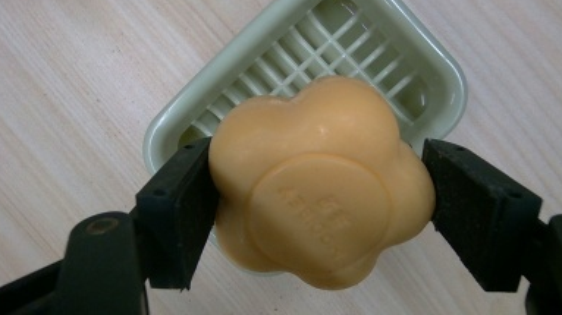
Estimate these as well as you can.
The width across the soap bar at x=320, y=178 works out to 5.7 cm.
